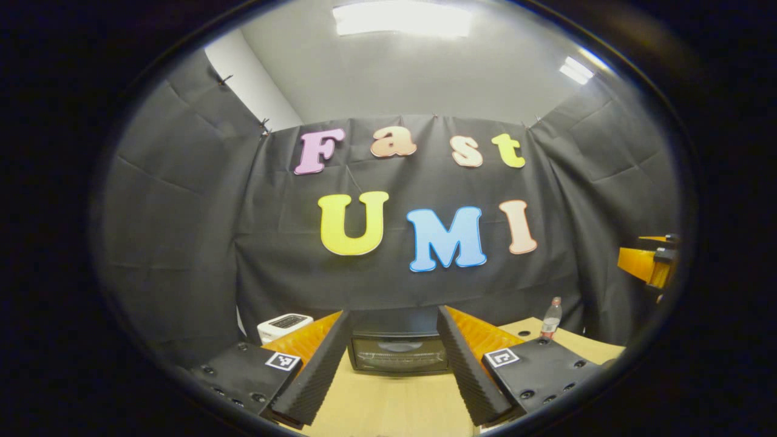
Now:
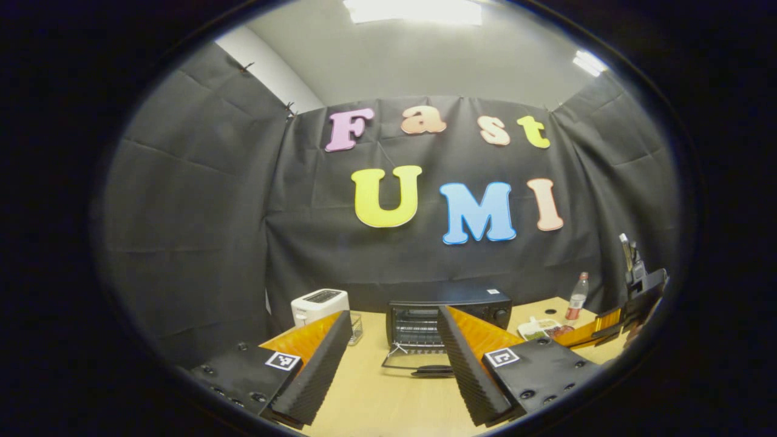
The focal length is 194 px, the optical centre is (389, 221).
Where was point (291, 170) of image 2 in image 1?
[261, 192]
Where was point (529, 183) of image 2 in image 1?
[501, 206]
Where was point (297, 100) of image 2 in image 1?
[274, 116]
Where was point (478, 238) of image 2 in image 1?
[447, 264]
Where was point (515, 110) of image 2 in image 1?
[491, 127]
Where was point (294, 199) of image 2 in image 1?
[262, 222]
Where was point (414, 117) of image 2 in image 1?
[384, 139]
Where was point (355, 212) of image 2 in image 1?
[321, 239]
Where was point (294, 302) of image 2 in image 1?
[260, 326]
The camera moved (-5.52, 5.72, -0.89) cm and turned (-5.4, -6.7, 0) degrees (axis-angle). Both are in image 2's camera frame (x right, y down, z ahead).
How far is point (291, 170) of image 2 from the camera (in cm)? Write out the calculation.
Same point in image 1: (261, 192)
Lens distortion: too large to triangulate
Depth ≈ 101.1 cm
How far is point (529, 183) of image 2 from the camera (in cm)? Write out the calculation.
Same point in image 1: (501, 206)
Lens distortion: too large to triangulate
Depth ≈ 83.4 cm
